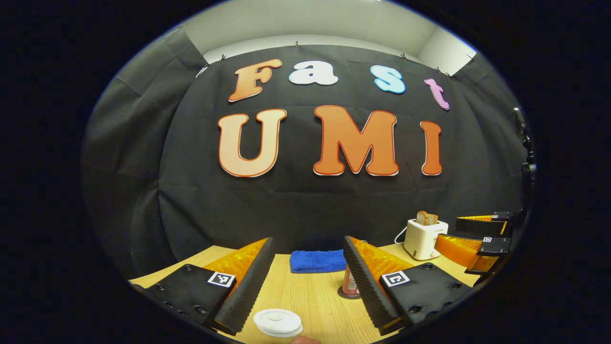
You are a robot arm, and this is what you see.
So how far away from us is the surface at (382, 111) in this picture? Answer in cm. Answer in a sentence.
It's about 55.9 cm away.
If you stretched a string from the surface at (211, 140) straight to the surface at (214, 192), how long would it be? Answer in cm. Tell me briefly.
Roughly 27.5 cm in a straight line.
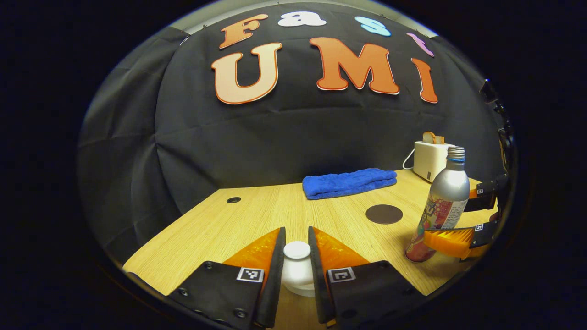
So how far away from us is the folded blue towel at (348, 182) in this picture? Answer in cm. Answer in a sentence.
It's about 50.1 cm away.
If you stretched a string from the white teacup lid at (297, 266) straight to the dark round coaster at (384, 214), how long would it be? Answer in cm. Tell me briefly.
Roughly 30.9 cm in a straight line.
